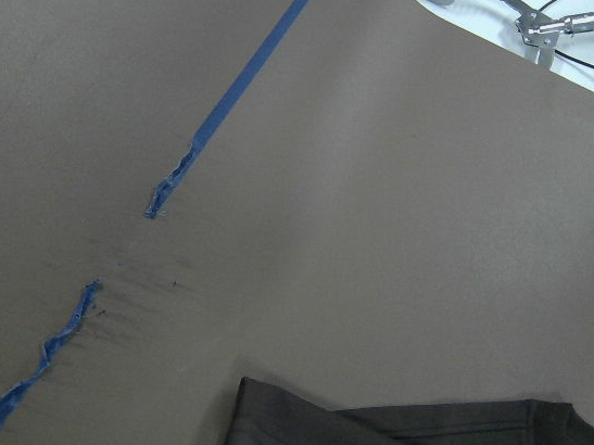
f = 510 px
Looking at this photo, what's the depth of the spot at 540,319 (centimeters)? Number only.
Answer:
30.6
Looking at this photo, what's the depth of the spot at 359,239 (centimeters)? Number only.
Answer:
31.0
Looking at this photo, what's the depth of the spot at 230,433 (centimeters)? Number only.
Answer:
25.5
Looking at this photo, what's the depth of the spot at 526,293 (centimeters)? Number only.
Answer:
31.2
